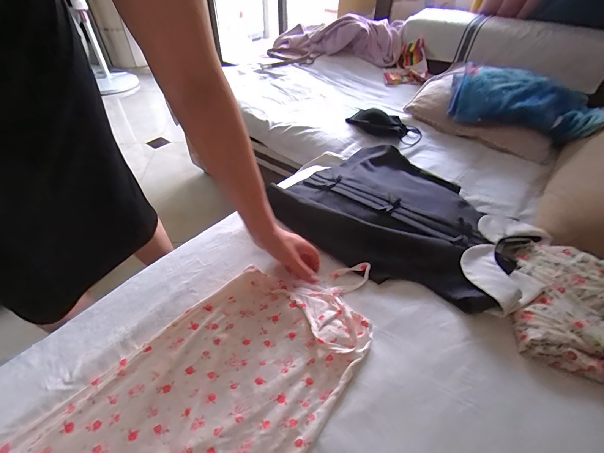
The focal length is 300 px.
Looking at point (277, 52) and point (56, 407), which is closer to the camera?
point (56, 407)

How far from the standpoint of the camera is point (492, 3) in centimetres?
121.9

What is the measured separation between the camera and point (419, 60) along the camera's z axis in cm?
118.1

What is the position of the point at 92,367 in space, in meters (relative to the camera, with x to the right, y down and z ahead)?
(-0.297, 0.199, 0.429)

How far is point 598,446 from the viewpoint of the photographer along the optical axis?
1.192 ft

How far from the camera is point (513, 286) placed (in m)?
0.496

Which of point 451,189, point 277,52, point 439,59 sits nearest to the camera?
point 451,189

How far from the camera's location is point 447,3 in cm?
148.7

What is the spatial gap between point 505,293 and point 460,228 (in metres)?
0.152

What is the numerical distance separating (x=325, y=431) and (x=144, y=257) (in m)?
0.654

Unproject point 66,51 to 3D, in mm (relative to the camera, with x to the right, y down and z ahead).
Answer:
(-359, -266, 464)

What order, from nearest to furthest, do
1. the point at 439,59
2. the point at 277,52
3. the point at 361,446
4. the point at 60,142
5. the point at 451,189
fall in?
1. the point at 361,446
2. the point at 60,142
3. the point at 451,189
4. the point at 439,59
5. the point at 277,52

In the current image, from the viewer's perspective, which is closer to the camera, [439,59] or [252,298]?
[252,298]

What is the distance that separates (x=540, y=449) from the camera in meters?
0.365

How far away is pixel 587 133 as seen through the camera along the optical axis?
86.0cm

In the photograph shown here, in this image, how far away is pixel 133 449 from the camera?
368 millimetres

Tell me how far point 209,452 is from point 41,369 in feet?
0.910

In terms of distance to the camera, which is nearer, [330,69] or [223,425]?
[223,425]

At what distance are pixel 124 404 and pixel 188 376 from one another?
0.083 meters

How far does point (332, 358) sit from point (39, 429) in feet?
1.239

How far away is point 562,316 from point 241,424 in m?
0.494

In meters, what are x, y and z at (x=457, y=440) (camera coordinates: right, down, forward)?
(0.194, 0.267, 0.378)

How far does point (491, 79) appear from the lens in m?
0.896
